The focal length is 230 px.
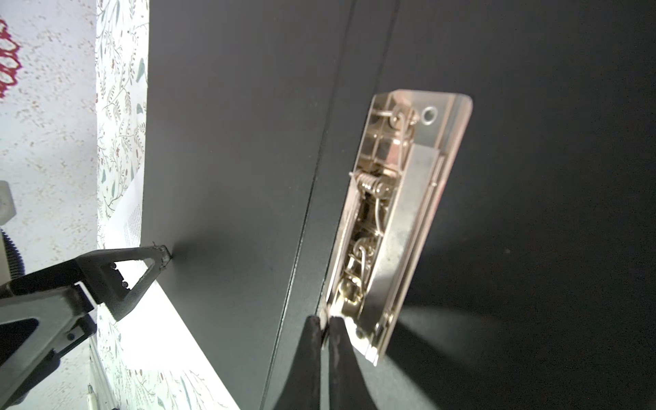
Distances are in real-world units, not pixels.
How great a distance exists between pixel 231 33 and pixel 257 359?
0.195m

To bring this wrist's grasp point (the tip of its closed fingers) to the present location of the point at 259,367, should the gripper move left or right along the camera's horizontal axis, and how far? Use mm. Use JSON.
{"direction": "left", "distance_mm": 41}

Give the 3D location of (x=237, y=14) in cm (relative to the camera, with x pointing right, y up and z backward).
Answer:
(-5.5, 10.8, -14.2)

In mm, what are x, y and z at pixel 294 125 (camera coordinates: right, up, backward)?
(-16, 36, -118)

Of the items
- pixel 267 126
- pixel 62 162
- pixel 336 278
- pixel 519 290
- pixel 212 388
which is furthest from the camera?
pixel 62 162

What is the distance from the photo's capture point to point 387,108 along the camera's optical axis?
0.291 feet

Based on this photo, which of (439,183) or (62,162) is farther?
(62,162)

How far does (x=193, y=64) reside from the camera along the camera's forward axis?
179 mm

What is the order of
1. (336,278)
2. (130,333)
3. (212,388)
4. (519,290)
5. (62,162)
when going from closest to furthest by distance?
(519,290) < (336,278) < (212,388) < (130,333) < (62,162)

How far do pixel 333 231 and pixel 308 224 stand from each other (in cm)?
1.5

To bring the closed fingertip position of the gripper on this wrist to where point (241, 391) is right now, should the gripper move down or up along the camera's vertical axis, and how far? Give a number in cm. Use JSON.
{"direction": "down", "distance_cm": 7.2}

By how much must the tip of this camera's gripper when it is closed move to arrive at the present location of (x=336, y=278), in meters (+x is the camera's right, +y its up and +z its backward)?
(0.005, 0.018, -0.006)

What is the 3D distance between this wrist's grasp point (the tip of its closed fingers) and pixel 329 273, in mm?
22

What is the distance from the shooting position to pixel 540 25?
6.3 centimetres

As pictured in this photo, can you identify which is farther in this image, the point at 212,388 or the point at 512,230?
the point at 212,388

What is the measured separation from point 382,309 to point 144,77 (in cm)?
31.4

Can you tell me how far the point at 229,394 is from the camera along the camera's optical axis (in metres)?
0.169

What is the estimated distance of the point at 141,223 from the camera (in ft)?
0.875

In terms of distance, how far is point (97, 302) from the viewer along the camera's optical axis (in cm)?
21.0

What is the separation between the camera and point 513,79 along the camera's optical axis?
0.066 metres

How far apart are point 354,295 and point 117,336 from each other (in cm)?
47.0

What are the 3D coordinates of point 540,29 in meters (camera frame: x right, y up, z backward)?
(0.059, 0.044, -0.063)

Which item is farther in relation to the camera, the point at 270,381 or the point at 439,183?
the point at 270,381

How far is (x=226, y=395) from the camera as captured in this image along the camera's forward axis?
0.172 metres

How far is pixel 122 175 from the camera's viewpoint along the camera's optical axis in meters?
0.316

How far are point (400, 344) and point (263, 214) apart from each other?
91 mm

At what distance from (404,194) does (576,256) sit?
4.7 centimetres
